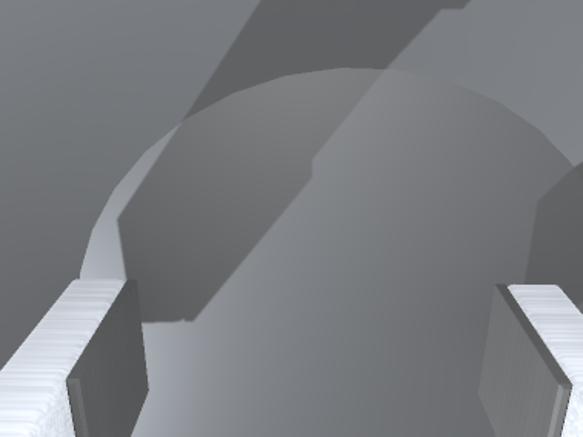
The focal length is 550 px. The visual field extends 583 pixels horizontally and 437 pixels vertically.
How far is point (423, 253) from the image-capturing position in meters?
0.10

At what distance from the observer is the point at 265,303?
0.10 m

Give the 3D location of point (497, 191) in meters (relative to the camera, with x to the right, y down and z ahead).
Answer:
(0.037, -0.005, 0.096)

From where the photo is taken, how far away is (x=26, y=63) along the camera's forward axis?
7.7 centimetres

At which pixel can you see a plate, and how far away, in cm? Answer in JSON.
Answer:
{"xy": [314, 163], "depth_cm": 9.4}

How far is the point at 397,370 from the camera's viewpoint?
4.42 inches

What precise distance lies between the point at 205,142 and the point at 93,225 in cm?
2.6

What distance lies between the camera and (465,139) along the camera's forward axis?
0.302ft

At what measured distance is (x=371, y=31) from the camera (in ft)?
0.27

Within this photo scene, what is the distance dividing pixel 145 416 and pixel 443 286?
0.07 meters

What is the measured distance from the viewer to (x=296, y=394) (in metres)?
0.12

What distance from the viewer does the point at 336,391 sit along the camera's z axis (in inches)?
4.51

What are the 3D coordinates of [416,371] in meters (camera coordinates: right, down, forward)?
(0.026, 0.031, 0.113)

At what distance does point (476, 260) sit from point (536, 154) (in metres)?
0.02

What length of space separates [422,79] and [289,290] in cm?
4.5
